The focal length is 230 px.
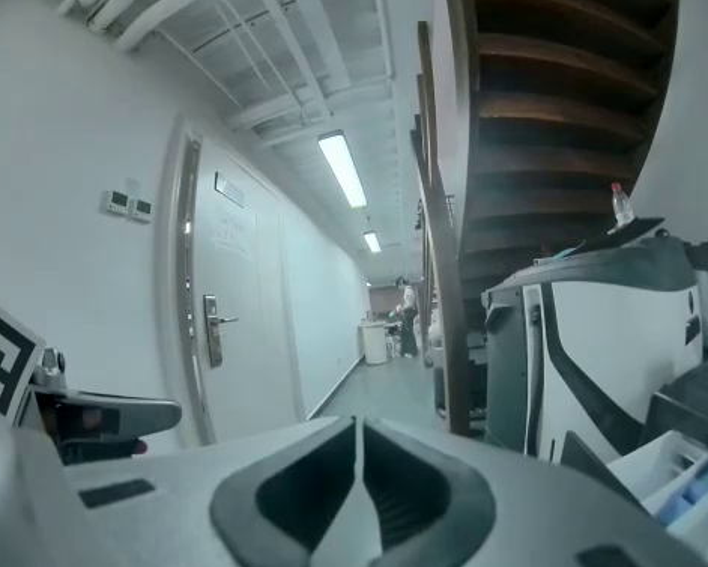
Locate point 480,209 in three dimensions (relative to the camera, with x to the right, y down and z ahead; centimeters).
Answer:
(71.6, -43.6, 118.6)

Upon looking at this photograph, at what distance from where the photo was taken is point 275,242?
5.666 feet

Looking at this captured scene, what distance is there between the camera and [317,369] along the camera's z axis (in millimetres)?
2157

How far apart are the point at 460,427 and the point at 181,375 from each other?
1.686 metres

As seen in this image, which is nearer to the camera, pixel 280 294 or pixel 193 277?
pixel 193 277

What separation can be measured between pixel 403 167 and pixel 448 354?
76.37 inches

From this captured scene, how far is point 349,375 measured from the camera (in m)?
3.230

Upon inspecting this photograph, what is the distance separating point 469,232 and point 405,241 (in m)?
2.617

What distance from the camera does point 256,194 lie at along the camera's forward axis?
152.2 cm

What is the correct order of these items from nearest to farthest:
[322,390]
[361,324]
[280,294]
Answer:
[280,294] → [322,390] → [361,324]

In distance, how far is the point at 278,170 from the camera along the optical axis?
192.8 cm

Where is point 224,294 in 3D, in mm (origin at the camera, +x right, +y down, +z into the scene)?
(-682, 45, 1114)

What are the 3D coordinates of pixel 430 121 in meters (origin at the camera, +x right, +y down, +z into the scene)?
(0.437, -0.963, 1.168)

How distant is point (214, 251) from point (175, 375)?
62.2 centimetres

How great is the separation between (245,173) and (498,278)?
75.90 inches

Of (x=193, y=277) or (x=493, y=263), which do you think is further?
(x=493, y=263)

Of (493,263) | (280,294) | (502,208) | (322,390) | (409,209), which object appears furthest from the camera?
(409,209)

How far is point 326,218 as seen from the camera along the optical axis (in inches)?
122.30

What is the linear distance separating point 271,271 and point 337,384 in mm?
1722

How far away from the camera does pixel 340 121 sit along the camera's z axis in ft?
5.670

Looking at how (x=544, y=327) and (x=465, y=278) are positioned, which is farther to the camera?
(x=465, y=278)

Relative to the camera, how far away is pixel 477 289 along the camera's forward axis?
61.42 inches

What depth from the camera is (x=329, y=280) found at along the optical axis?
9.407ft
